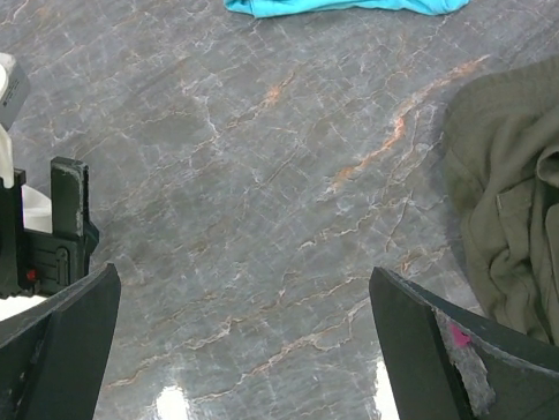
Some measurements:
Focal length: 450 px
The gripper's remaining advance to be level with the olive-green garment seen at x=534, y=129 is 146 mm.
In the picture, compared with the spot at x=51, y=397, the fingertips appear higher.
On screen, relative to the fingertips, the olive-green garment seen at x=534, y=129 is higher.
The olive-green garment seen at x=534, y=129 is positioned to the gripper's right.
